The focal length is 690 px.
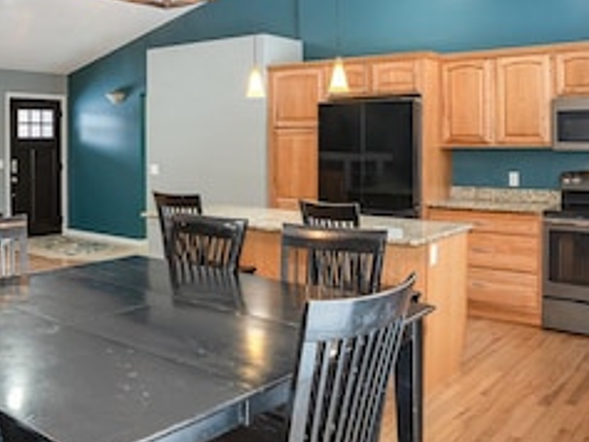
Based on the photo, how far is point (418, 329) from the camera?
2.32m

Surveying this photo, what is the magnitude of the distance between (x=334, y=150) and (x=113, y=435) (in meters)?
5.00

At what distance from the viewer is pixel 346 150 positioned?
20.0 feet

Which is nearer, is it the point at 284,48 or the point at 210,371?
the point at 210,371

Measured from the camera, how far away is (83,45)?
8.22 m

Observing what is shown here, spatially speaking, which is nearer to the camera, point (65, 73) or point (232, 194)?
point (232, 194)

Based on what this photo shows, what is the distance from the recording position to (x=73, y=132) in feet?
30.4

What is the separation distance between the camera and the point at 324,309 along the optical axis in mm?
1496

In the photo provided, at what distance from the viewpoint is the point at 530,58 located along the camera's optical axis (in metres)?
5.61

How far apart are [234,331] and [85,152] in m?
7.64

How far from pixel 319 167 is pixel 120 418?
16.4 ft

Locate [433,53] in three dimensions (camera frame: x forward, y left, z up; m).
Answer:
(5.93, -1.09, 1.41)

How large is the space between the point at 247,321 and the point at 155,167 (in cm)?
554

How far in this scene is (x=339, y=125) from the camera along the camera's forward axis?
612 centimetres

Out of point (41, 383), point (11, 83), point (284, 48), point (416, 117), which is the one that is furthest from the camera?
point (11, 83)

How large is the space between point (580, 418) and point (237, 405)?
2732mm

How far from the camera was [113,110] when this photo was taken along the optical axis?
28.6ft

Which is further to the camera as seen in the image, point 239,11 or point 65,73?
point 65,73

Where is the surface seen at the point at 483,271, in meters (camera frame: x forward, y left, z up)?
(5.70, -1.35, -0.35)

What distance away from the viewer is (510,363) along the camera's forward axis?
4649 mm

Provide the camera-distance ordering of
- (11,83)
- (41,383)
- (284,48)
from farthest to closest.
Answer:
(11,83)
(284,48)
(41,383)

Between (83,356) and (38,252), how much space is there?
674 centimetres

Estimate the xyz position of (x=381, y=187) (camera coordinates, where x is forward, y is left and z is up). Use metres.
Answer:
(5.96, -0.66, 0.30)
